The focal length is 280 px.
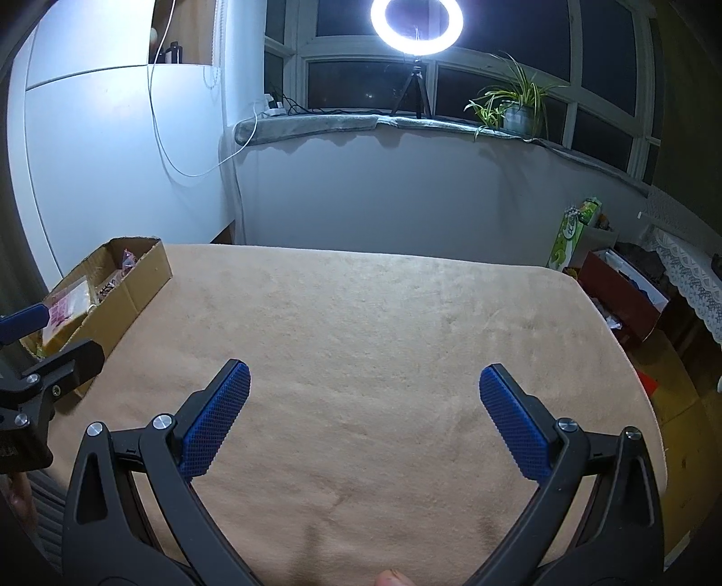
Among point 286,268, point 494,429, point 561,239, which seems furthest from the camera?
point 561,239

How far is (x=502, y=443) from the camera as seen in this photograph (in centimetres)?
18.3

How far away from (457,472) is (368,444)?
0.240ft

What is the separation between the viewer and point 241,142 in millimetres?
683

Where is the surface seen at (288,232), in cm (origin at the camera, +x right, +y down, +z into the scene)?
(-24.0, -16.9, 86.7)

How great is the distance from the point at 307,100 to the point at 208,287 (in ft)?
4.48

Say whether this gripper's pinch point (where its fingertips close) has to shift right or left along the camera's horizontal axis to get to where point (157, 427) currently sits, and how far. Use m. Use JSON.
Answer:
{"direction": "left", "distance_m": 0.061}

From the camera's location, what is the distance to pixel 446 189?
0.74 meters

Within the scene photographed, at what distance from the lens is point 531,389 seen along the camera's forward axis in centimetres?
22.3

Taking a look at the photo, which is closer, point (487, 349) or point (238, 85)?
point (487, 349)

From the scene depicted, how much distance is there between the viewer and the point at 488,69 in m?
1.02

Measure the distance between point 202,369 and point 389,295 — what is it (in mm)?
231

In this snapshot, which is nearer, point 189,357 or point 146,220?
point 189,357

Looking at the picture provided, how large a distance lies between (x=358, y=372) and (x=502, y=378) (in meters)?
0.17

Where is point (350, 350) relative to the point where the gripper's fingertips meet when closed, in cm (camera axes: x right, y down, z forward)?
(-1.3, 2.8, 14.1)

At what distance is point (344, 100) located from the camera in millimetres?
1267

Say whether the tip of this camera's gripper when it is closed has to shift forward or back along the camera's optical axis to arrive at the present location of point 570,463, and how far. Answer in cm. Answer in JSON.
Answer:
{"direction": "back", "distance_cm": 8.5}

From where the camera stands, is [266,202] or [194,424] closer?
[194,424]

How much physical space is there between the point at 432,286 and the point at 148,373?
35.7cm

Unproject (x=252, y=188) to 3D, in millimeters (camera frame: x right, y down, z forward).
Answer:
(-342, -302, 784)

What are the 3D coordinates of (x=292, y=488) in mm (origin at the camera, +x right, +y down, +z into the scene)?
(-50, 145, 155)

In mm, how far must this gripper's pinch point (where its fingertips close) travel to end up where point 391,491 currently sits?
116

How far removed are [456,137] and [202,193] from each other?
71.3cm

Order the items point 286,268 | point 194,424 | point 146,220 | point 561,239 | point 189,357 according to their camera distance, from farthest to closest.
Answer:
point 561,239, point 146,220, point 286,268, point 189,357, point 194,424

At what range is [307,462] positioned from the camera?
0.572 ft

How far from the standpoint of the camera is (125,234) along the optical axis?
1.282ft

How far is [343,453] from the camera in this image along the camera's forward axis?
0.598 feet
